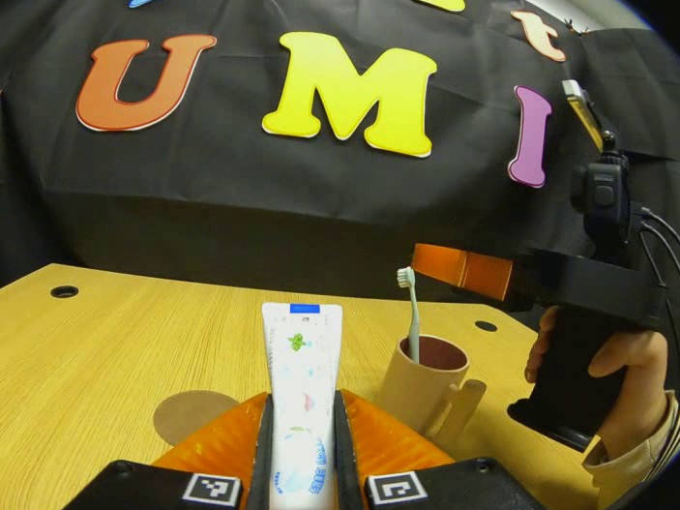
The surface at (368, 148) lies at roughly 594 millimetres from the camera.
From the lens, the surface at (386, 63) is about 548 millimetres away.
Relative to the camera, the surface at (320, 268) sits at a depth of 622 millimetres.
Between the surface at (460, 181) and the surface at (174, 76), the more distant from the lens is the surface at (460, 181).
The surface at (398, 235) is at a depth of 645 millimetres.
